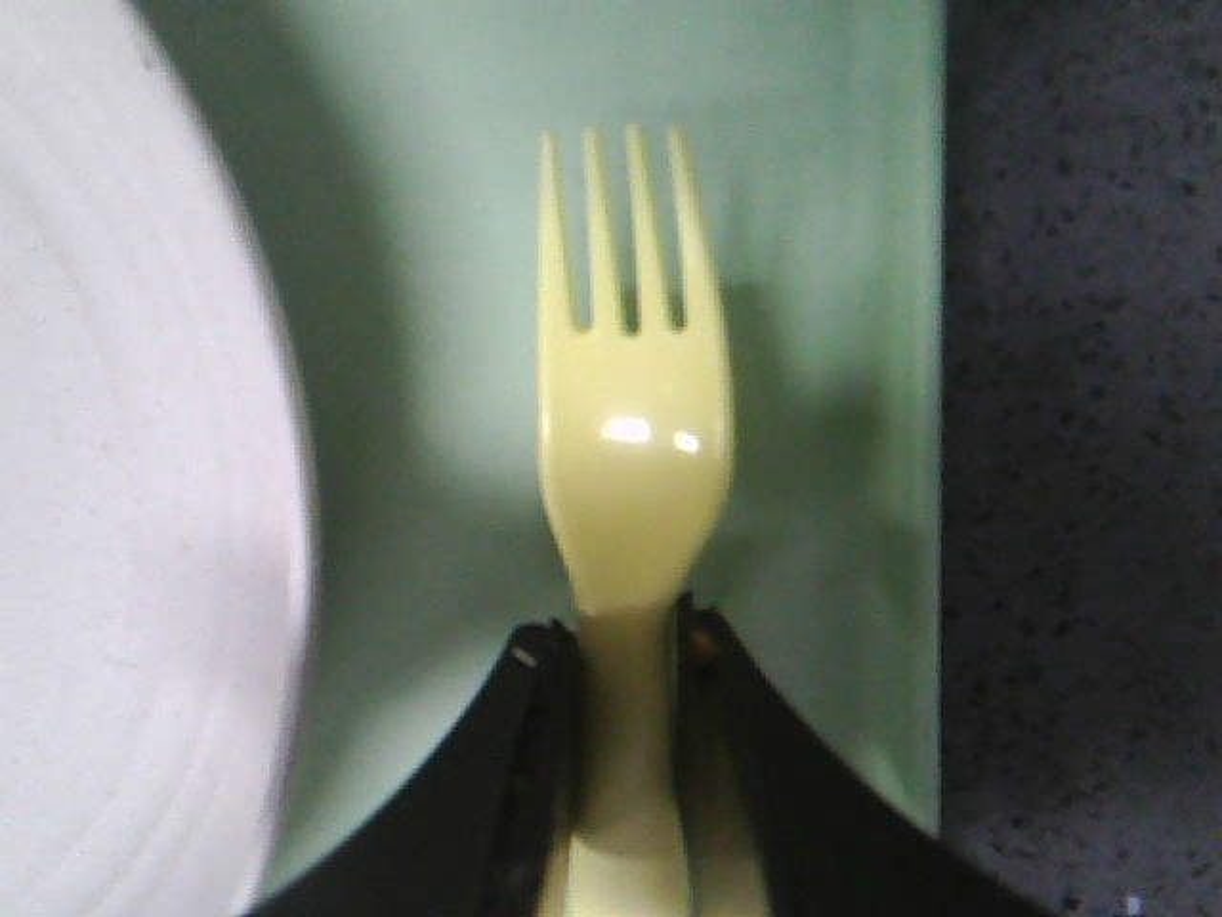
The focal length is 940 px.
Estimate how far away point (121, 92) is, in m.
0.12
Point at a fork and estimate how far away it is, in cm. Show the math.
Location: (634, 392)
Edges: (550, 521), (715, 521)
Span in pixels = 715 - 550 = 165 px
Physical span ~ 2.0 cm
Distance from the camera = focal length * physical span / span in pixels = 940 * 2.0 / 165 = 11.4 cm
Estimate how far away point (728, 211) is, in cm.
13.2
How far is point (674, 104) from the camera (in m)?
0.13
